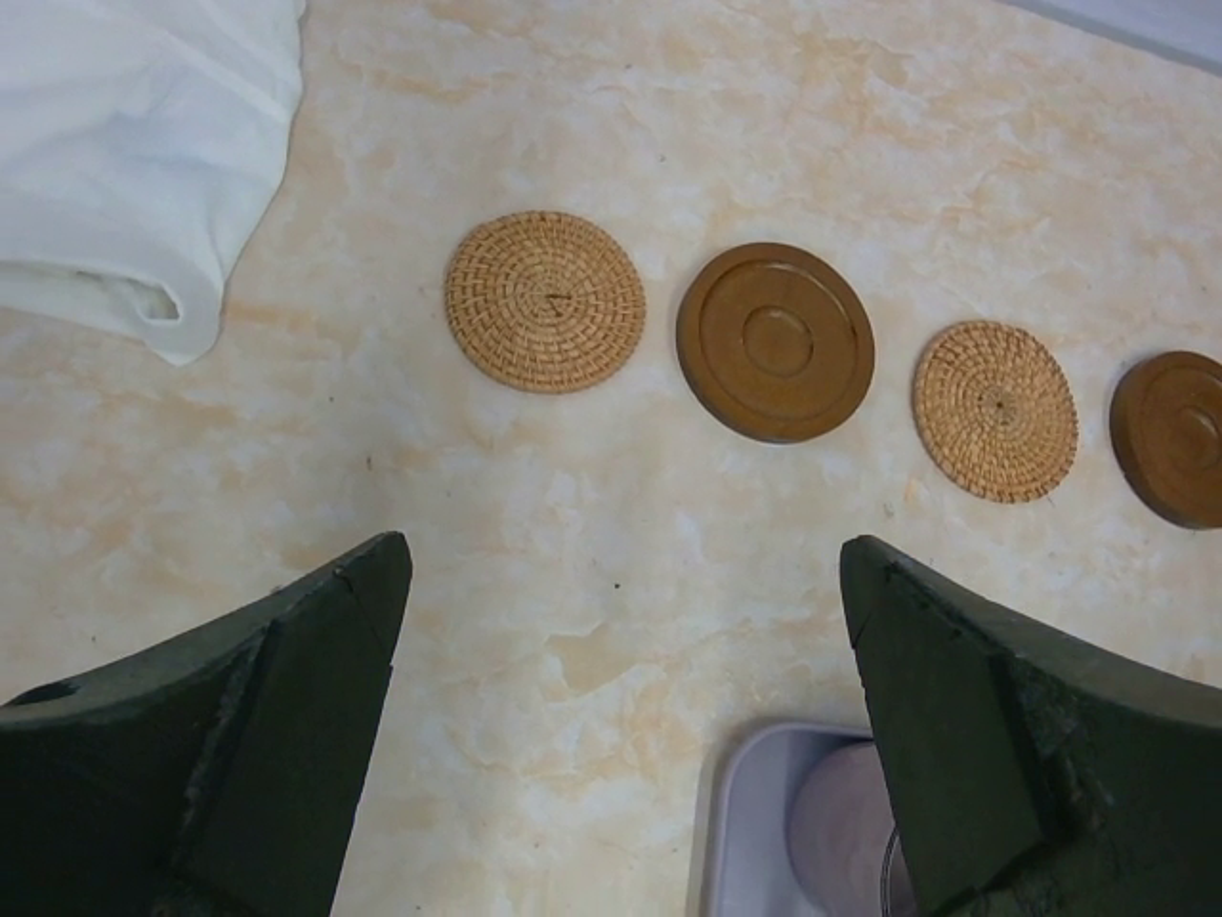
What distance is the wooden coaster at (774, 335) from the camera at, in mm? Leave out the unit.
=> 394
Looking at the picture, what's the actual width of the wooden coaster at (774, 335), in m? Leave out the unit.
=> 0.108
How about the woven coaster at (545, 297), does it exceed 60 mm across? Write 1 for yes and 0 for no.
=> 1
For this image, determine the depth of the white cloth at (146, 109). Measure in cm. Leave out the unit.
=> 33.1
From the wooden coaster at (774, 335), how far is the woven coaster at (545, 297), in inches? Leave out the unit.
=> 4.8
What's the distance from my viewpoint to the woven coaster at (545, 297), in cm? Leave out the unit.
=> 37.1
